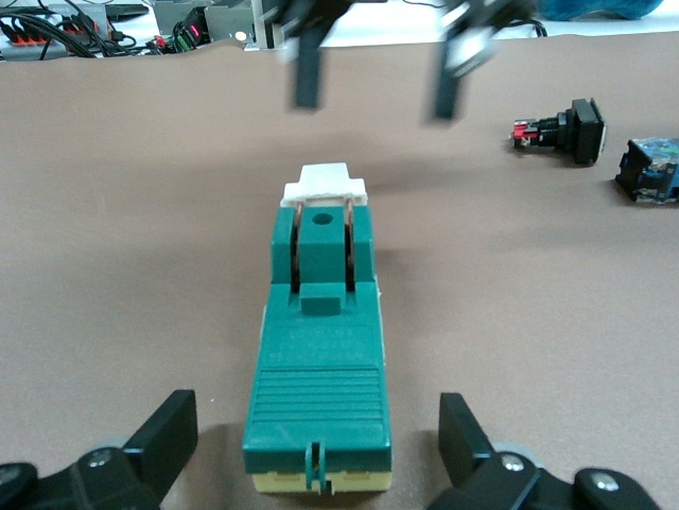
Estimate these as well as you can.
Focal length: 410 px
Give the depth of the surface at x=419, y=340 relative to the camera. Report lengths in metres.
0.180 m, roughly.
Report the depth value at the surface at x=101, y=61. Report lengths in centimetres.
Maybe 59.0 cm.
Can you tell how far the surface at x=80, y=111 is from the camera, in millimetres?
Roughly 425 mm.
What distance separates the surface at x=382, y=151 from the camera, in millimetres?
About 330 mm from the camera.
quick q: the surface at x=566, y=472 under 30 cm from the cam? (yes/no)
yes
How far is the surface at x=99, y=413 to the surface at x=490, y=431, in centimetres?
Looks like 14.6 cm.
